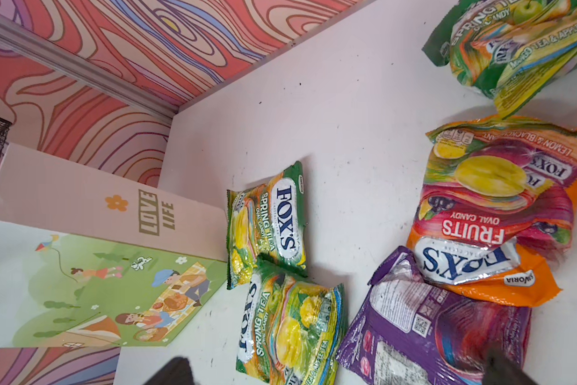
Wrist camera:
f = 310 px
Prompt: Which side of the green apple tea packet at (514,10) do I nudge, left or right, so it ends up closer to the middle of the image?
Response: right

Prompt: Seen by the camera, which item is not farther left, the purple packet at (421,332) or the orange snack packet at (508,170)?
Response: the orange snack packet

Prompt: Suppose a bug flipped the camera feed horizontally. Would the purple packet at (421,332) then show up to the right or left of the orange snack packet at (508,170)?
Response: right

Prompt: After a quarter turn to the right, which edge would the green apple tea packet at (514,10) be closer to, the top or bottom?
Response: bottom

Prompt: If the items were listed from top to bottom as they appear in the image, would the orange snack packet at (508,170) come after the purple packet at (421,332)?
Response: no

